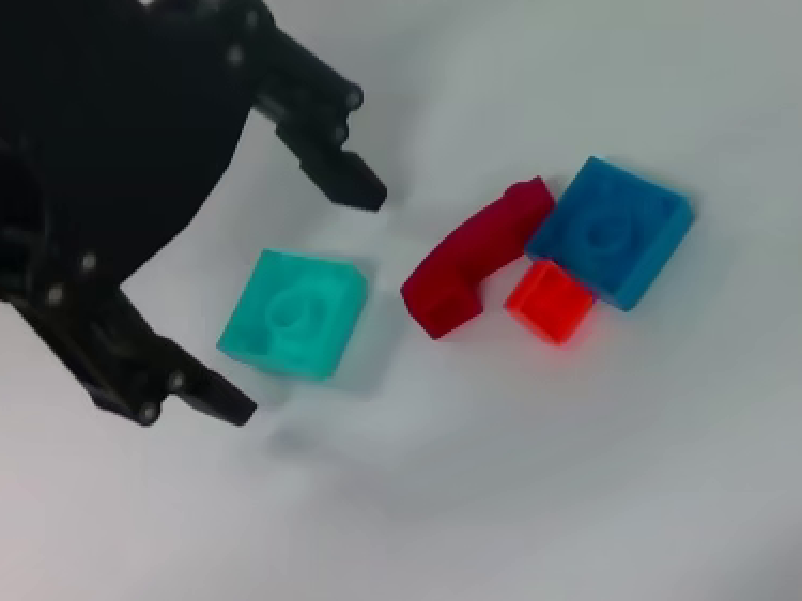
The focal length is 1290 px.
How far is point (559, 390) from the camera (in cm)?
32.7
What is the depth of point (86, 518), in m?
0.362
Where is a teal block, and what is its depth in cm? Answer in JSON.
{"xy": [296, 313], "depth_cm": 35.6}
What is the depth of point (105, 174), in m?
0.274
